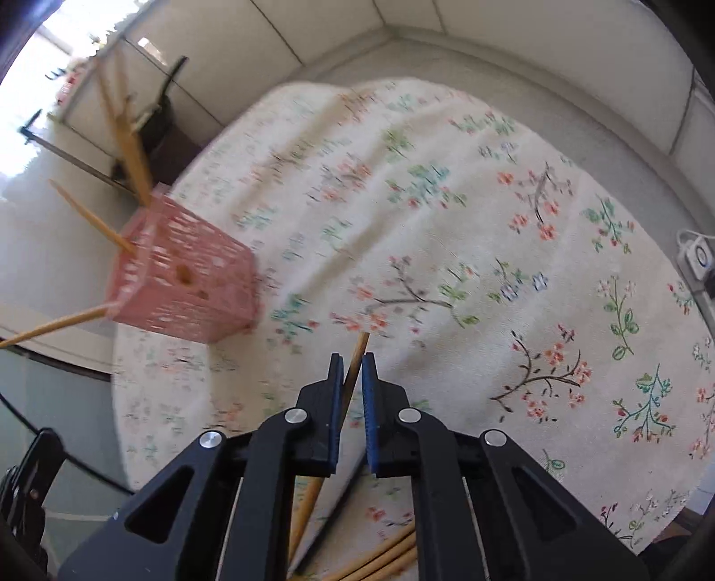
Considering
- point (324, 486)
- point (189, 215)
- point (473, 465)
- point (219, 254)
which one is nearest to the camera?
point (473, 465)

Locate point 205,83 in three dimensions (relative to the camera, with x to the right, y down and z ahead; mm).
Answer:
(-548, -786, 681)

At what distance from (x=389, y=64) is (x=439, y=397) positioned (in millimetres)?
1058

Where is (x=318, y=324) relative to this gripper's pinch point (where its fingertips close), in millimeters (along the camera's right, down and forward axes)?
(-23, -18, 42)

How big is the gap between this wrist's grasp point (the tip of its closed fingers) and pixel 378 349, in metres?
0.026

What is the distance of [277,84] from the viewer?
2.712 feet

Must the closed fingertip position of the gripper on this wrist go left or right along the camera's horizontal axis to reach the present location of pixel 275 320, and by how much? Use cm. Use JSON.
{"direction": "left", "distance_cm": 5.5}

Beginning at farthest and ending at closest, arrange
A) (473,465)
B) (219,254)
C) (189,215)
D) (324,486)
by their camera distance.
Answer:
(219,254) > (189,215) > (324,486) > (473,465)

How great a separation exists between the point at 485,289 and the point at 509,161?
95 millimetres

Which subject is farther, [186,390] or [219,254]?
[186,390]

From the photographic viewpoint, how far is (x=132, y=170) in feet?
0.374

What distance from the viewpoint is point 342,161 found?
0.213 m

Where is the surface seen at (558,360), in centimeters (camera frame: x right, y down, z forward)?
(10.3, 3.3, 10.6)

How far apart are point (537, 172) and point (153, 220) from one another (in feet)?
0.793

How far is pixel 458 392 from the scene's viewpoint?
0.125 meters

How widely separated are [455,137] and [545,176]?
7.5 centimetres

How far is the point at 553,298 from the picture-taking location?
4.57 inches

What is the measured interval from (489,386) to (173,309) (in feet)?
0.612

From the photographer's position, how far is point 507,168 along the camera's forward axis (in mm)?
148

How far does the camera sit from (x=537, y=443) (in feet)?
0.322

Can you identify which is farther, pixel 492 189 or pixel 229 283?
pixel 229 283

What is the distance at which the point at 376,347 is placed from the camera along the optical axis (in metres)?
0.151

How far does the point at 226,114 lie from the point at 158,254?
42.08 inches

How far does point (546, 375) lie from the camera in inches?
4.24

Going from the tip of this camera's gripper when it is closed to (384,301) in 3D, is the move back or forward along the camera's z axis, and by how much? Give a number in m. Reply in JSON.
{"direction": "forward", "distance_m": 0.029}

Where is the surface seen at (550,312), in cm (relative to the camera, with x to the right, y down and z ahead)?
(10.1, 0.8, 11.5)
